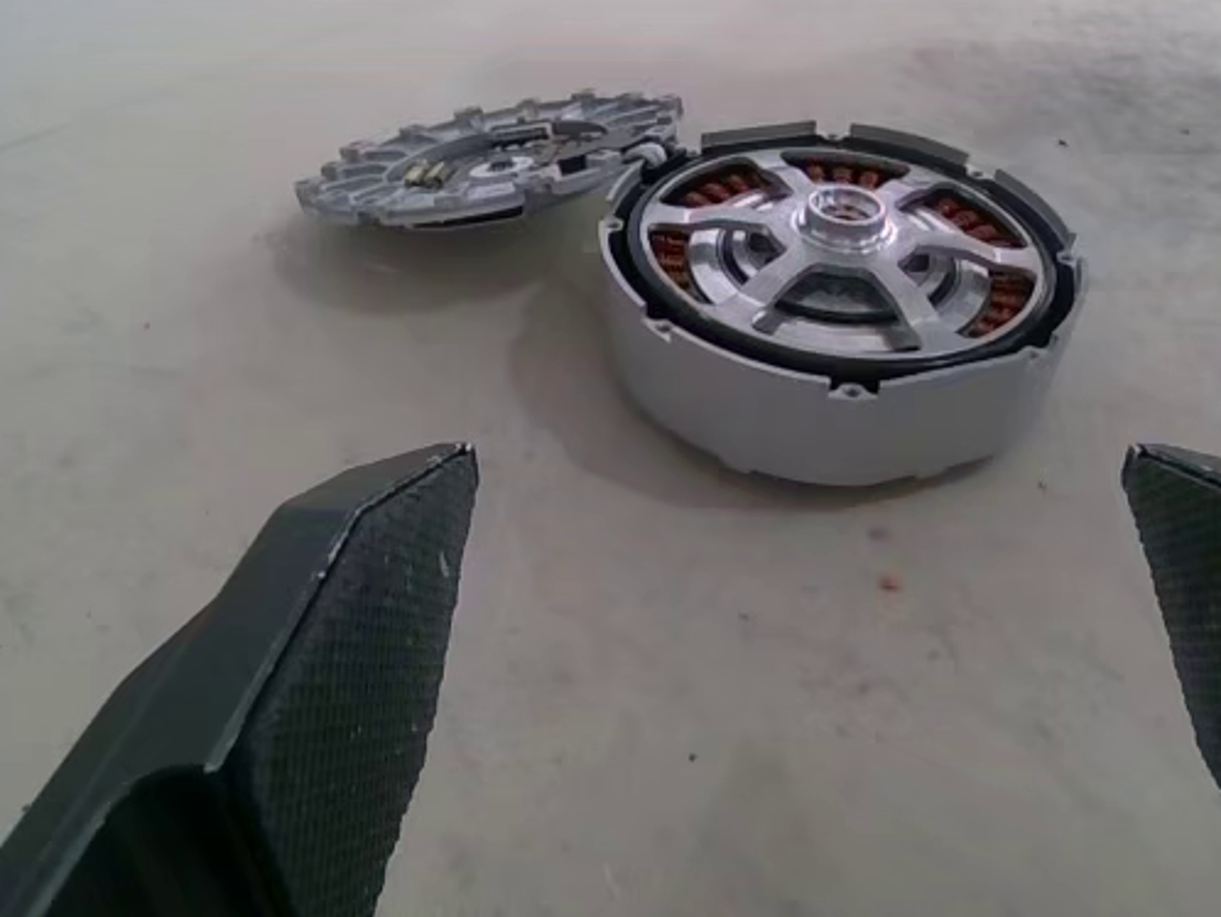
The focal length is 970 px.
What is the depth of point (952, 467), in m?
0.18
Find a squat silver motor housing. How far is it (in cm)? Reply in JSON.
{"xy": [812, 383], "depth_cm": 15.8}
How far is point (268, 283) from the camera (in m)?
0.21
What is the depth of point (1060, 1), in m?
0.37
